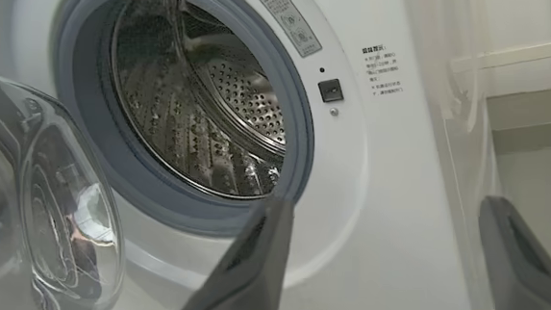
Measure how much further back the surface at (188, 123) is relative to the machine seen at (373, 124). [mm] A rough figure will do. Answer in a sentence.
Depth-wise, the surface at (188, 123) exceeds the machine seen at (373, 124) by 346mm.
Along the camera's optical axis, how much farther is the surface at (37, 43) than the surface at (302, 22) in mm? A rough figure will do. Answer in a sentence.
The depth gap between the surface at (302, 22) and the farther surface at (37, 43) is 152mm.
the surface at (164, 116) further than 500mm from cam
(yes/no)
yes
Kindly provide the distance between the surface at (402, 24) and the machine seen at (373, 124). [mm] A rough figure will do. Answer in a sentence.
Measured point to point, the surface at (402, 24) and the machine seen at (373, 124) are 95mm apart.
Can you tell if the surface at (197, 126) is closer to the camera than the surface at (402, 24)? (yes/no)
no
